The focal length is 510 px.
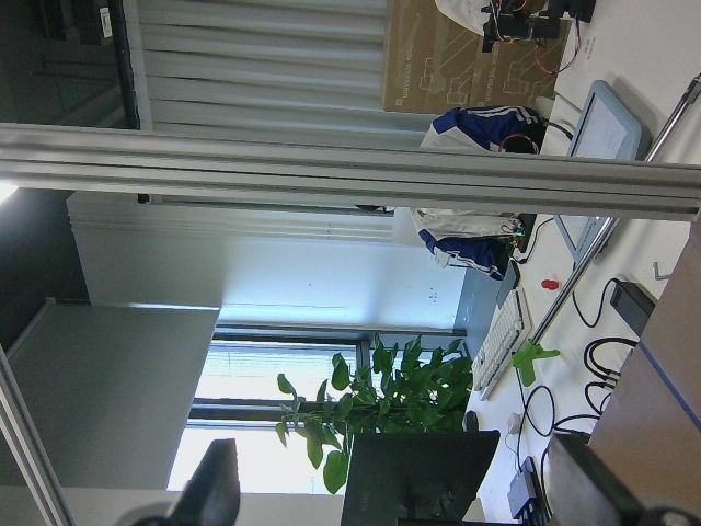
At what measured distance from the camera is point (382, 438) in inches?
41.87

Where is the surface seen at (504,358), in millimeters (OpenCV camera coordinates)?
(417, 264, 1402)

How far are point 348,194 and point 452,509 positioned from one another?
3.272ft

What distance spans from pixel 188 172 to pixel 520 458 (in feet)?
3.755

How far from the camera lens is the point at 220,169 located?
541 millimetres

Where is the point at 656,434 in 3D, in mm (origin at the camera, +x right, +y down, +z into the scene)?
(404, 228, 675)

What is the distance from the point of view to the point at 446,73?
2.836m

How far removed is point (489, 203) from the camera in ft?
1.850

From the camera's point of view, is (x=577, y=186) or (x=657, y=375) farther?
(x=657, y=375)

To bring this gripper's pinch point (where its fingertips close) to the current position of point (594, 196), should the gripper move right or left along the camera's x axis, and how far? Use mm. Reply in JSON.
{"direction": "right", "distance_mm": 255}

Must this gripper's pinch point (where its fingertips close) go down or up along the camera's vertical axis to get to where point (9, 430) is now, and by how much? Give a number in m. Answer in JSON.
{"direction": "down", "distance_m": 0.179}

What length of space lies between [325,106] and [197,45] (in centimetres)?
90.6

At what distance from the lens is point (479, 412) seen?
5.442ft

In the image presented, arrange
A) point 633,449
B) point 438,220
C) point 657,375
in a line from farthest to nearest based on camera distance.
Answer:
point 438,220 → point 633,449 → point 657,375

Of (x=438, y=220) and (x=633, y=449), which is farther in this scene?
(x=438, y=220)

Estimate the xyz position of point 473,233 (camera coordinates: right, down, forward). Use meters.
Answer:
(0.390, -0.094, 1.643)

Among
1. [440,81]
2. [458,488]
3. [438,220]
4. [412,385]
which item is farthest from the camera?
[412,385]

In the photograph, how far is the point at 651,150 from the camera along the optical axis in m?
0.770

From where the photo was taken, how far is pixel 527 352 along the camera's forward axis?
107.3cm

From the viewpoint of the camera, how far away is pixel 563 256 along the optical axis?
1107 millimetres

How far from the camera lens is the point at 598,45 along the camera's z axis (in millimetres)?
1005

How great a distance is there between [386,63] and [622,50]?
205.8cm

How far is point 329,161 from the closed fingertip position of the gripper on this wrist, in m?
0.413

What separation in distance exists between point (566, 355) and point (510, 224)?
0.504 metres

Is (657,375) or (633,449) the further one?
(633,449)

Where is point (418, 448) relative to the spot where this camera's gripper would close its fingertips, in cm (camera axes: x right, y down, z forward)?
(13.0, 34.1, 93.4)

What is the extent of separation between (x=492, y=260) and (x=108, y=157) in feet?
4.486
